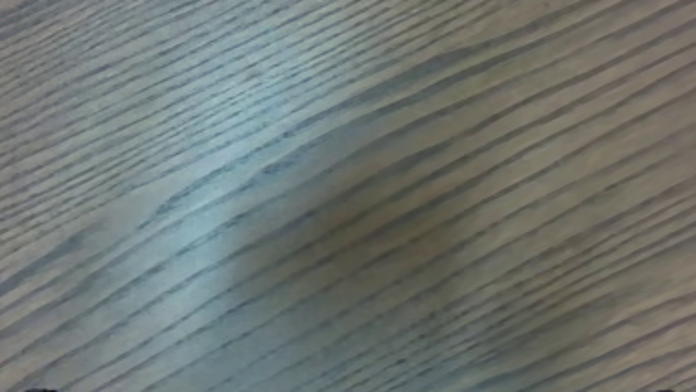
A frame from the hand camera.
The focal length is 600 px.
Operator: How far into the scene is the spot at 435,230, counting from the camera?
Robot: Close to 9.6 inches.
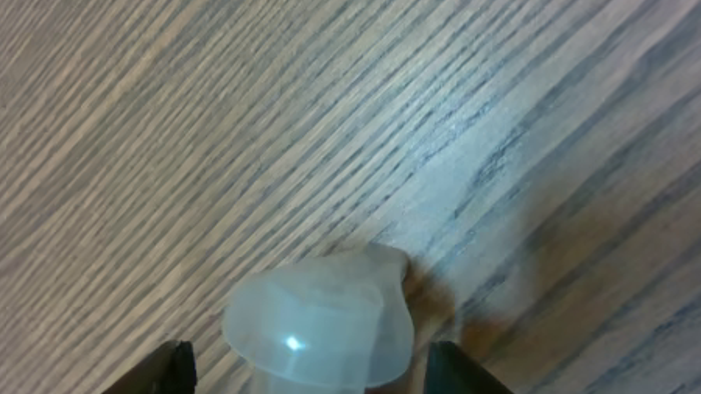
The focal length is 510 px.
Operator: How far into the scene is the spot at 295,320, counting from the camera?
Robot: Close to 5.1 inches.
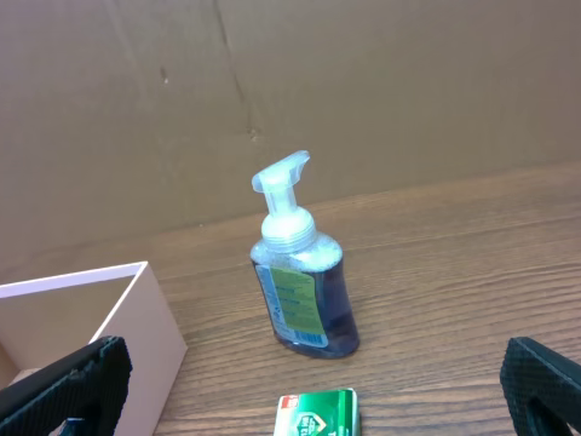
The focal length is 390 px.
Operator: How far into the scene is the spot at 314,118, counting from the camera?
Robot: Close to 22.5 inches.
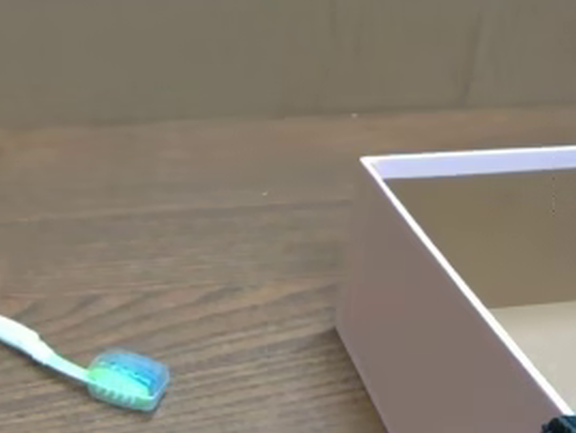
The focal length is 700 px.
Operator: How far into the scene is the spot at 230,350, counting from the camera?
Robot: Close to 14.4 inches.
